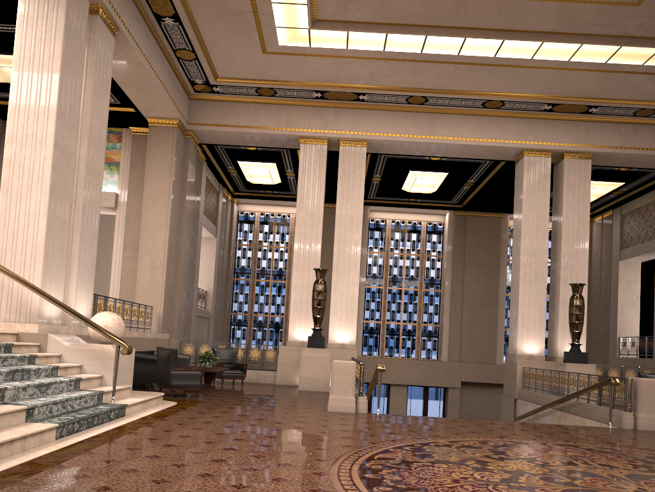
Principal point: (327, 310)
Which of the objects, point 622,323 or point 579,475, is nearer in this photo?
point 579,475

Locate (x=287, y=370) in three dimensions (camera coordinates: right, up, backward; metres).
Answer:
(-0.99, -1.48, -13.93)

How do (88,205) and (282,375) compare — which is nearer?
(88,205)

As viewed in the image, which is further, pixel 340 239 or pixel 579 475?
pixel 340 239

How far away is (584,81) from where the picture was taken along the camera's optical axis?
41.7ft

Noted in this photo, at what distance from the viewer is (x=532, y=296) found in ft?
46.9

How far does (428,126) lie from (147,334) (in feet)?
28.3

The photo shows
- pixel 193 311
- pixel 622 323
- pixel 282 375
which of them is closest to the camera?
pixel 282 375

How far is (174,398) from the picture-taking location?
9502mm

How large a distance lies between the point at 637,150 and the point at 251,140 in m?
9.96

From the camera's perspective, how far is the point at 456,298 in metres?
21.1

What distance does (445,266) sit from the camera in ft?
69.7

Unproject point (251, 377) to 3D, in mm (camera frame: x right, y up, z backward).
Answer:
(-1909, -1651, -14072)

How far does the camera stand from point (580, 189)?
47.5 feet

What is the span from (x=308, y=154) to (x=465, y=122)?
13.4 ft

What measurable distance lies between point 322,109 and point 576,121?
6497 mm

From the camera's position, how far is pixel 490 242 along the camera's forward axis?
69.4ft

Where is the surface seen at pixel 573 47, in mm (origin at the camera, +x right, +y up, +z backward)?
(4961, 5311, -11367)

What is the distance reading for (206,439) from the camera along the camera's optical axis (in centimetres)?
577

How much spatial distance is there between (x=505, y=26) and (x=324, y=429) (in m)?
8.83

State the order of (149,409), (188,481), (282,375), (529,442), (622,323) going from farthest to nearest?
1. (622,323)
2. (282,375)
3. (149,409)
4. (529,442)
5. (188,481)

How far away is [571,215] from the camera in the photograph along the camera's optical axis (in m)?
14.4

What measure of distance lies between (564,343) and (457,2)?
27.4 ft
